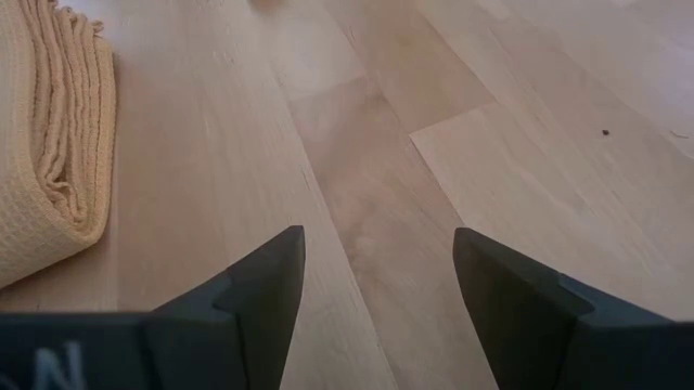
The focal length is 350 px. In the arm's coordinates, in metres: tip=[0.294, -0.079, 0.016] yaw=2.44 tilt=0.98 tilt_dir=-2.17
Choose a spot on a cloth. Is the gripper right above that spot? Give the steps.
Cloth: at (56, 57)
Going straight down, the gripper lands at: (389, 286)
Offset right in the image ≈ -0.166 m
Offset up in the image ≈ 0.116 m
Image right, in the arm's axes = (cos(yaw), sin(yaw)) = (cos(2.44), sin(2.44)) = (-0.764, 0.645)
Image up, in the arm's axes = (-sin(yaw), cos(yaw)) = (-0.645, -0.764)
Move = offset right × image right + offset up × image up = -0.166 × (-0.764, 0.645) + 0.116 × (-0.645, -0.764) = (0.052, -0.196) m
Goal = tip + move = (0.294, -0.079) + (0.052, -0.196) = (0.346, -0.275) m
Length of the move = √(0.052² + (-0.196)²) = 0.203 m
Lined up (within 0.02 m)? 0.203 ≥ 0.02, so no
